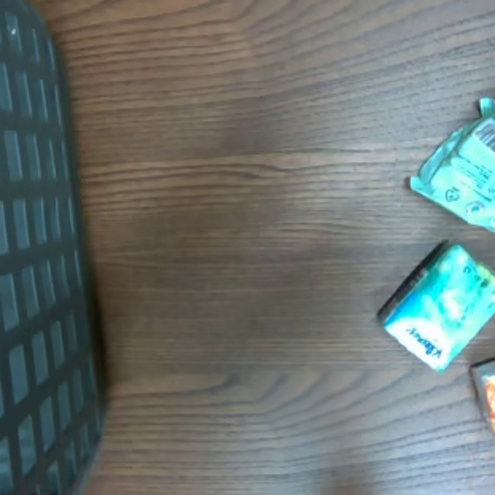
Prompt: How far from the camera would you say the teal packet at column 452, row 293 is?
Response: Approximately 338 millimeters

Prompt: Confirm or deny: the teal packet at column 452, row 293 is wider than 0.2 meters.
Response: No

